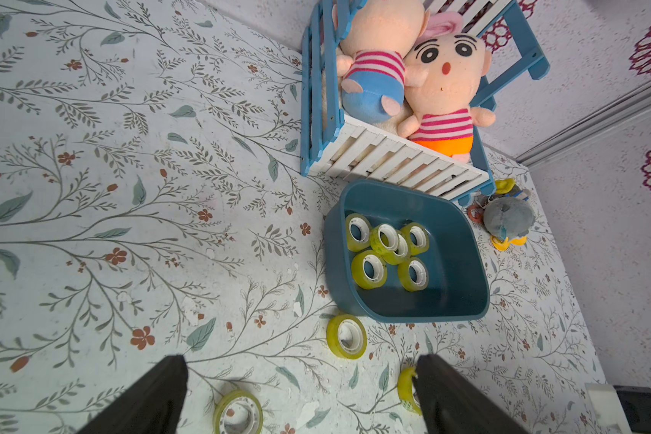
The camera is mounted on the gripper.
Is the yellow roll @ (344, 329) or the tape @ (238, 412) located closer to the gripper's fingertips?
the tape
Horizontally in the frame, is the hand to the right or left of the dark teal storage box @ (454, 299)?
left
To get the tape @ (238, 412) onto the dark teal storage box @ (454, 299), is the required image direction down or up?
up
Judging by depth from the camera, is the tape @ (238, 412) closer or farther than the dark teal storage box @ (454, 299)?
closer
